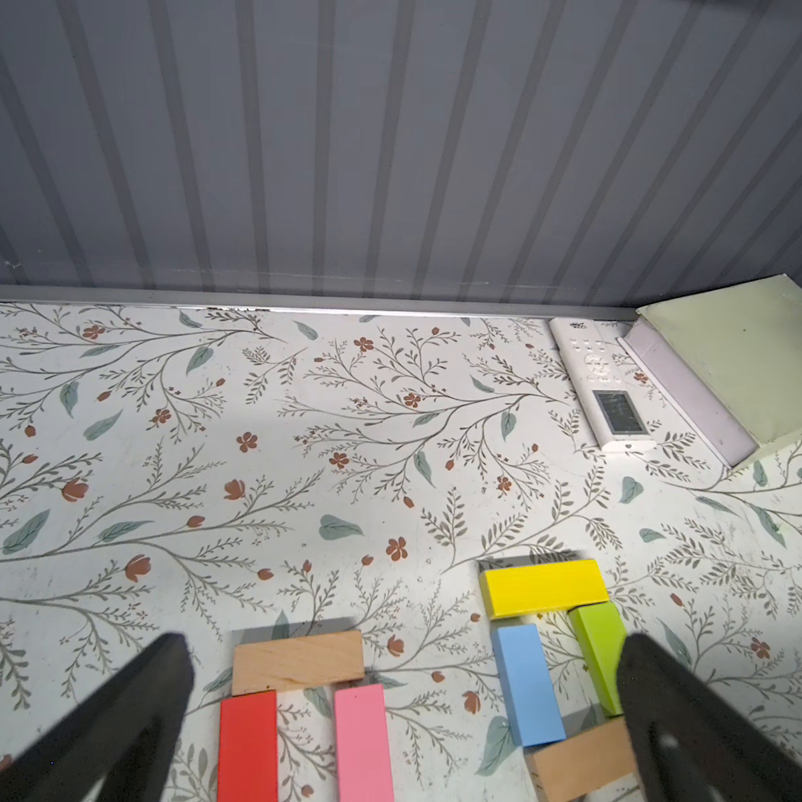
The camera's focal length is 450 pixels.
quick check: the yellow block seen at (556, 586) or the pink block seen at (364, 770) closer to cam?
The pink block.
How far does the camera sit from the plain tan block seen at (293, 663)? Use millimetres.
About 264 millimeters from the camera.
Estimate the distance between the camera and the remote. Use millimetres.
Its depth is about 481 millimeters.
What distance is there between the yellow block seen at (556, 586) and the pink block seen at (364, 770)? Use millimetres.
~164 millimeters
